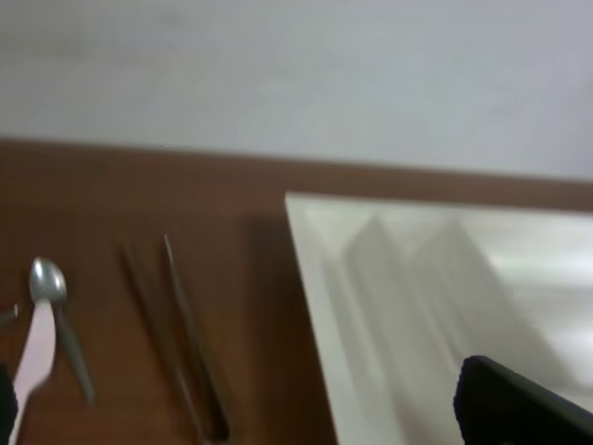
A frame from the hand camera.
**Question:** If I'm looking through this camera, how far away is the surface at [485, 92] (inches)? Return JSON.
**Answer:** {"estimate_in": 25.6}

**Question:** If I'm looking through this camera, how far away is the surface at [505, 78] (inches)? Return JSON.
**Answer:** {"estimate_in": 25.2}

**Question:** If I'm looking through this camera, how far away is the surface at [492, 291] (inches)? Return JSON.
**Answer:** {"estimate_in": 16.8}

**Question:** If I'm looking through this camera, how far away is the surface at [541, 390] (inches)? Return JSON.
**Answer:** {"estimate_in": 3.2}

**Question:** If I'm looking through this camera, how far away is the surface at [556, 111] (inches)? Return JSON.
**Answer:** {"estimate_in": 26.8}

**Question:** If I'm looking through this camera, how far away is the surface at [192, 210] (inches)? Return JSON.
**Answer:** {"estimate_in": 20.0}

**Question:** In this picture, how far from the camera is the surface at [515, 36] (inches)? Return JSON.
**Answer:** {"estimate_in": 24.1}

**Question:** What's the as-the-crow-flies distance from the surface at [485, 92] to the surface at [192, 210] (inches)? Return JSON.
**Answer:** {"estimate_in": 16.6}

